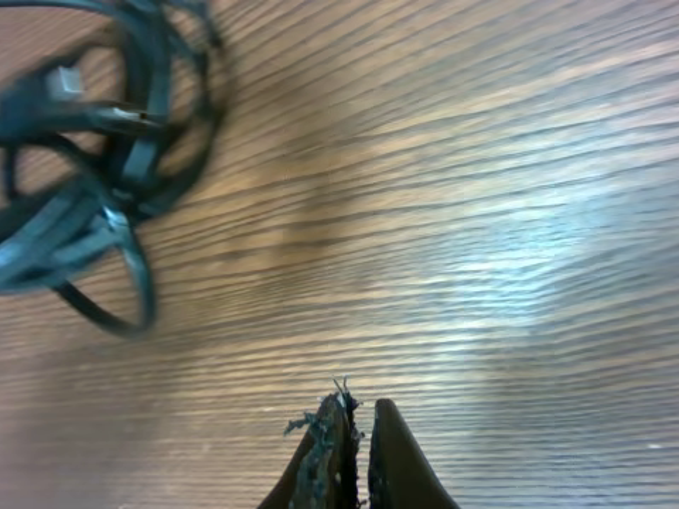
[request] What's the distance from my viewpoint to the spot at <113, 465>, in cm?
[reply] 26.0 cm.
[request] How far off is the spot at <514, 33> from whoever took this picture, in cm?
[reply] 18.3 cm.
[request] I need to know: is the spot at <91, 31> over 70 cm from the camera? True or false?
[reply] False.
